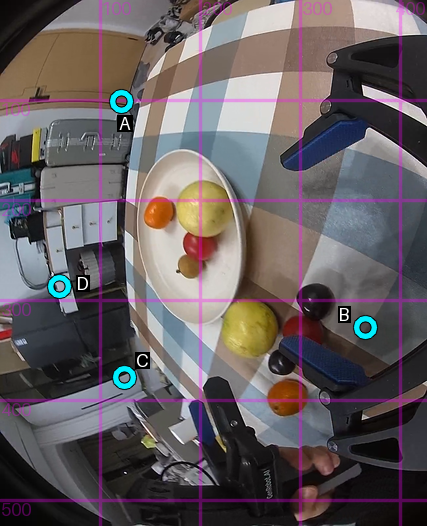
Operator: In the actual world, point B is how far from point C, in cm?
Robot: 400 cm
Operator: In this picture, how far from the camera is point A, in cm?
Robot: 181 cm or so.
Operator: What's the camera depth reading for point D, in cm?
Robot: Approximately 157 cm.
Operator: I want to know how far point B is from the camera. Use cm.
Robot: About 13 cm from the camera.
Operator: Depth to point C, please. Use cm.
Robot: Roughly 281 cm.
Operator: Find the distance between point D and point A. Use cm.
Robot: I'd say 240 cm.
